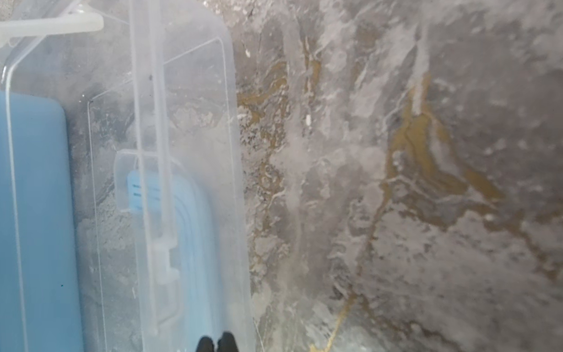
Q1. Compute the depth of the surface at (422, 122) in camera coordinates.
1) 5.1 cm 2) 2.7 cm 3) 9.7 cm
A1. 3

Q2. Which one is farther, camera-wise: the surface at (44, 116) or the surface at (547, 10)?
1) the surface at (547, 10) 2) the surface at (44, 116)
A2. 2

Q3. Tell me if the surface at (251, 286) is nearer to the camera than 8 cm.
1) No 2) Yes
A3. 1

